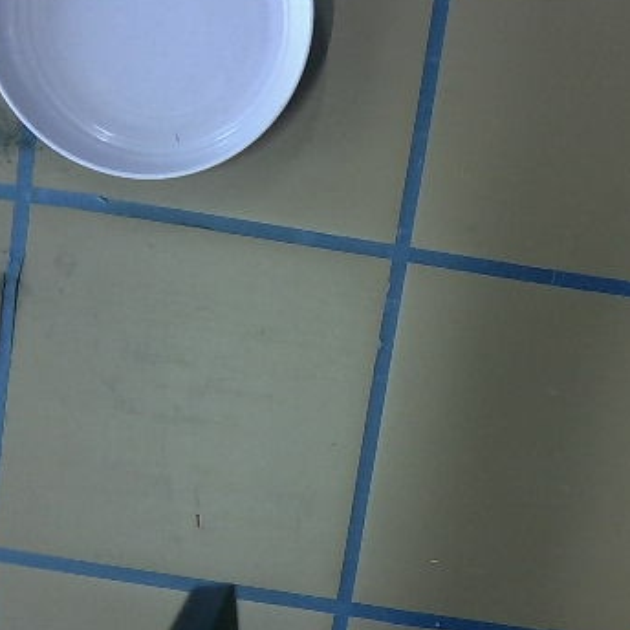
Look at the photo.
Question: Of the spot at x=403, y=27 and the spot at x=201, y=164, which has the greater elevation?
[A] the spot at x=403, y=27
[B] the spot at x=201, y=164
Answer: B

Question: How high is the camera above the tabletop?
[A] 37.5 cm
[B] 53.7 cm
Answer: B

